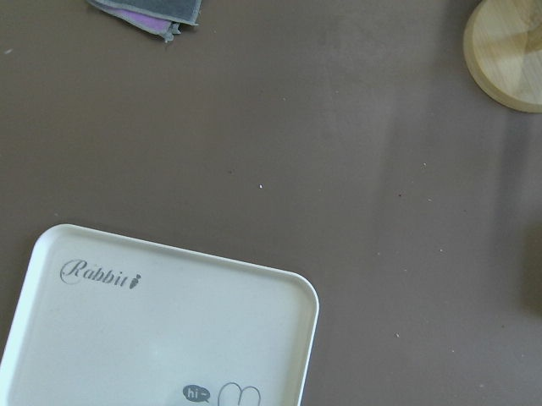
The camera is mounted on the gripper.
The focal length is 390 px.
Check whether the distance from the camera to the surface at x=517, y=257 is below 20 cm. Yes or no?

No.

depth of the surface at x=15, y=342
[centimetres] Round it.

41 cm.

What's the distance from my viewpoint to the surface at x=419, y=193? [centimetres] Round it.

42 cm.

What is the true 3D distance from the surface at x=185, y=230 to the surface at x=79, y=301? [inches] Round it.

5 in.

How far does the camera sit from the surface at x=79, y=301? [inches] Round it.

16 in.

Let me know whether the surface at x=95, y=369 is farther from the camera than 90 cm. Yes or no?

No.

